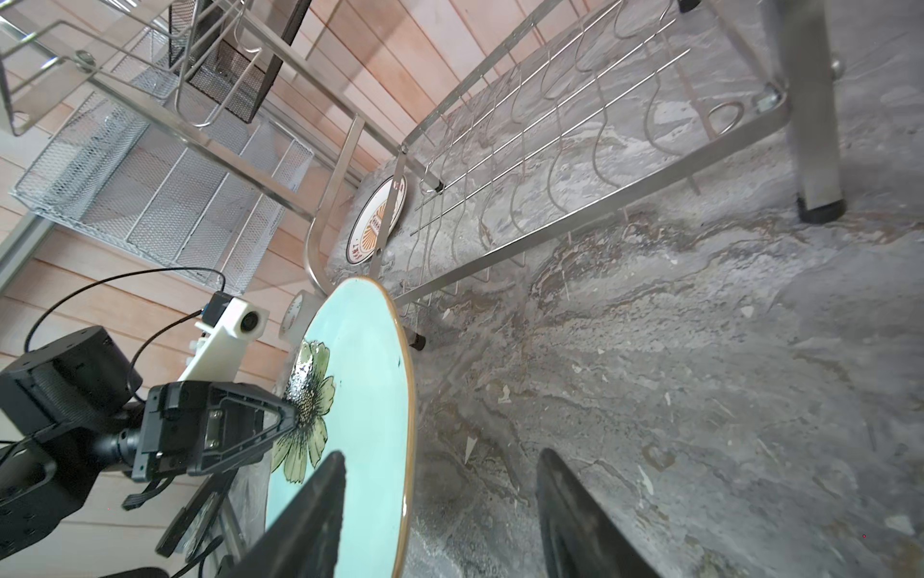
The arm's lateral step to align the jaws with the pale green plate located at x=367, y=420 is 0.037 m to the left.
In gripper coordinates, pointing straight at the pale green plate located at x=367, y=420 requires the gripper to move down.
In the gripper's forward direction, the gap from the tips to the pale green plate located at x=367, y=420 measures 0.065 m.
